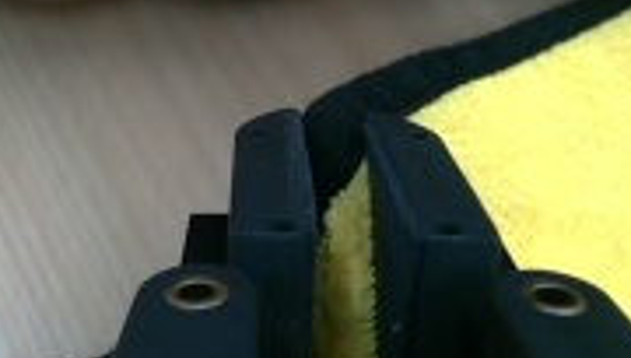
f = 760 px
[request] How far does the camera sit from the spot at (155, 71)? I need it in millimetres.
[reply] 164 mm
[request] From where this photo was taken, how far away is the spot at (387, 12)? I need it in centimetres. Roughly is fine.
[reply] 18 cm
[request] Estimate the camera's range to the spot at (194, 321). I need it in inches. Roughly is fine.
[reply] 3 in
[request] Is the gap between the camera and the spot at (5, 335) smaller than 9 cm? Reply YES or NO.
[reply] NO
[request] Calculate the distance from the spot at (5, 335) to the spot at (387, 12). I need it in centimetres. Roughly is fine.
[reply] 11 cm
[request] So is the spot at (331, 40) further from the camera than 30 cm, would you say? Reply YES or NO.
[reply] NO
